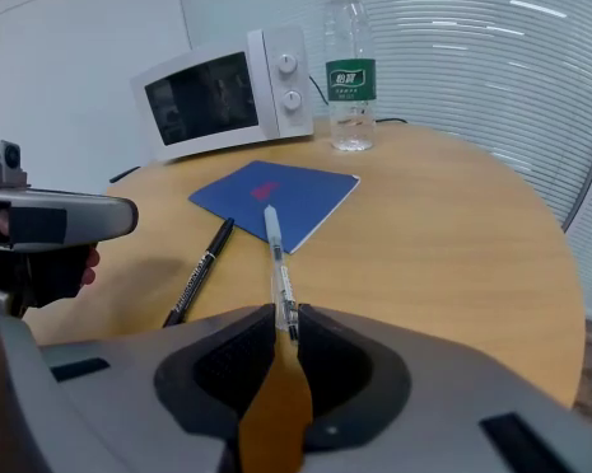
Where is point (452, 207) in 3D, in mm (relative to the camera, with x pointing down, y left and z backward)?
(-26, -170, -175)

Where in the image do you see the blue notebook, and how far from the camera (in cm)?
(273, 193), 24.0 cm

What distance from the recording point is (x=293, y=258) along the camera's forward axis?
159 millimetres

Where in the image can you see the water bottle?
[350,74]

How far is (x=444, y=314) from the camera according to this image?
105 mm

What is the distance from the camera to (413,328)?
0.342 feet

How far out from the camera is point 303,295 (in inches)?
5.36

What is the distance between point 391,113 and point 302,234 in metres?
0.738

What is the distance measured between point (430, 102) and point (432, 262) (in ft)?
2.371

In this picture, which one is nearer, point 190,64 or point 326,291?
point 326,291

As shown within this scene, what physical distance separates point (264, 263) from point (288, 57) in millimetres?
378

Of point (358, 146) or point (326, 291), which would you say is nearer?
point (326, 291)

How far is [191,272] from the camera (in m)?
0.160

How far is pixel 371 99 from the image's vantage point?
0.268 m

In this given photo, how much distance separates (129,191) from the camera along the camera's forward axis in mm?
361

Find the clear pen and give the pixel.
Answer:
(278, 244)

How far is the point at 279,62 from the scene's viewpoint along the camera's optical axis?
28.1 cm

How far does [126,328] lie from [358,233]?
21.4cm

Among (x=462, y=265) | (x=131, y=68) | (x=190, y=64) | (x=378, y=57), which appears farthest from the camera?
(x=131, y=68)

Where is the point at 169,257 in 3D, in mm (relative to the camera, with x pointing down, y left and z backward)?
(25, 129, -177)
